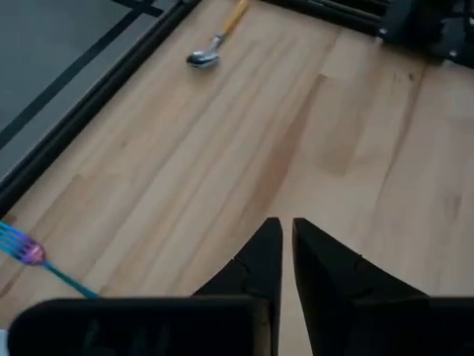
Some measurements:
To withdraw sideways from the fork at (x=14, y=241), should the gripper move to the left or to the right? right
do the fingertips overshoot the fork at (x=14, y=241) when the gripper goes 46 cm forward? Return a boolean. true
